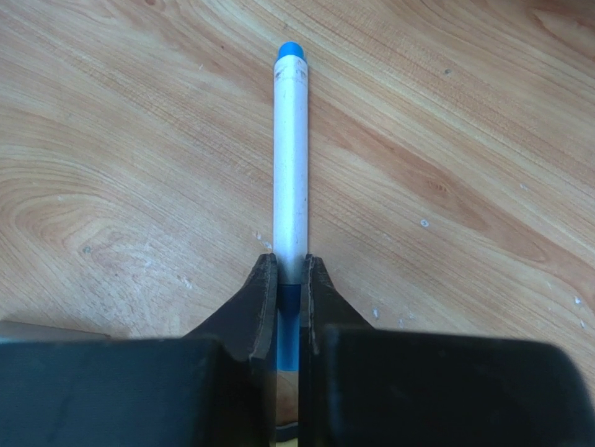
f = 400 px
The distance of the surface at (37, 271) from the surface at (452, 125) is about 17.3 cm.
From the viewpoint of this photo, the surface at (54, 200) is 15.0 cm away.
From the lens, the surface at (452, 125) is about 16.6 cm away.
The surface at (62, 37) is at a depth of 15.8 cm.
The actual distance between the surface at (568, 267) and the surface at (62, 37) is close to 22.4 cm.
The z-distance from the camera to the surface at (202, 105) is 15.9 cm.
